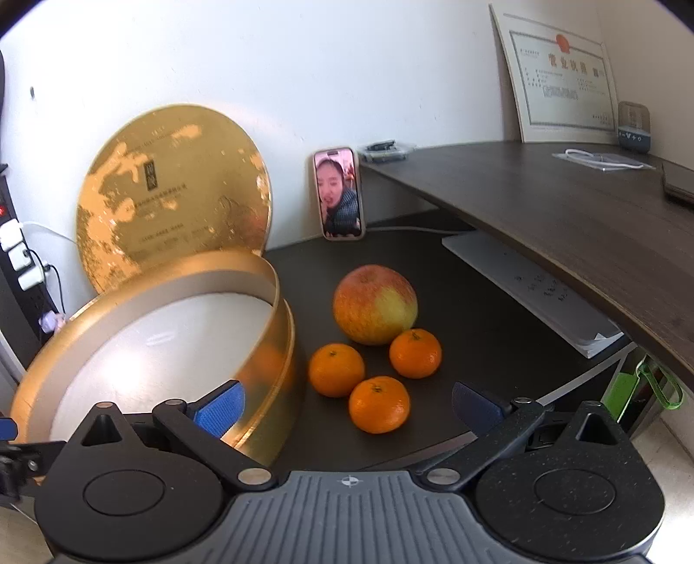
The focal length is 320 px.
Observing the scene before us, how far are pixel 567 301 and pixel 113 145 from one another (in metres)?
0.710

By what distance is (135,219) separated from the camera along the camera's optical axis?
1.371ft

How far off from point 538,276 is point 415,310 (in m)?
0.194

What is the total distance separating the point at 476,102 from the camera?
0.544 metres

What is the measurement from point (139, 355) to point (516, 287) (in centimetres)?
48.8

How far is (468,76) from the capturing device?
511 mm

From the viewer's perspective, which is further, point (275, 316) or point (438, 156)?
point (438, 156)

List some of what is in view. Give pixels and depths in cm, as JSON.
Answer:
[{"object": "raised dark shelf", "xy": [564, 203], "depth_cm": 22.8}, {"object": "white keyboard", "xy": [533, 290], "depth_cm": 34.9}, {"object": "phone", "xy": [338, 193], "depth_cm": 53.6}, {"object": "apple", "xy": [374, 303], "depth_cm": 29.0}, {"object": "framed certificate", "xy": [559, 82], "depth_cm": 51.5}]

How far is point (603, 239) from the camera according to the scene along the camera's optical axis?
6.59 inches

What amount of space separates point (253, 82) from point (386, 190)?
0.328 meters

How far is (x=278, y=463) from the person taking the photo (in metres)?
0.225

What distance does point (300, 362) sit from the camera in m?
0.294

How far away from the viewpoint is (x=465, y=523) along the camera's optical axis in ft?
0.138

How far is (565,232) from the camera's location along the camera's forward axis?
0.183 metres

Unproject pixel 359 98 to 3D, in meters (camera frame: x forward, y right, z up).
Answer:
(0.503, 0.012, 0.370)

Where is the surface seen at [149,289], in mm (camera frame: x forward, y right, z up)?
(422, -310, 19)

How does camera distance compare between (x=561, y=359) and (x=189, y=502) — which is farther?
(x=561, y=359)

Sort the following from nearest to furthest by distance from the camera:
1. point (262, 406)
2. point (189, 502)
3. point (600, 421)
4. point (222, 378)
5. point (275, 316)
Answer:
point (189, 502) < point (600, 421) < point (262, 406) < point (275, 316) < point (222, 378)
